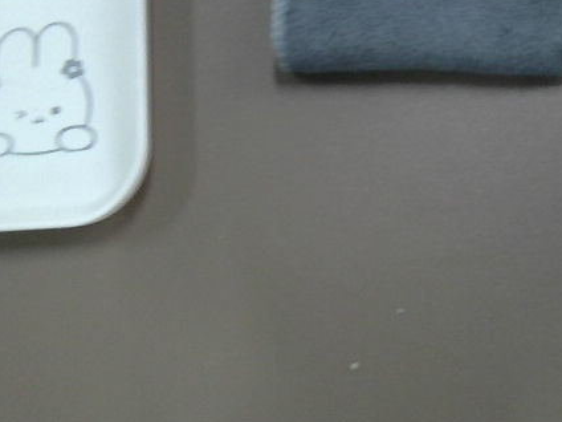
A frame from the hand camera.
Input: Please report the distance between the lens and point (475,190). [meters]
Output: Approximately 0.246 m.
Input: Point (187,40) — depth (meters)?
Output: Approximately 0.285 m.
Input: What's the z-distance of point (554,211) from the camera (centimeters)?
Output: Approximately 23.7 cm.
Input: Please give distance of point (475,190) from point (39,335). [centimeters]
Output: Approximately 19.9 cm.
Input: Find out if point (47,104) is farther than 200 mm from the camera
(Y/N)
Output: Y.
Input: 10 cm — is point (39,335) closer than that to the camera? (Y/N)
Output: N.
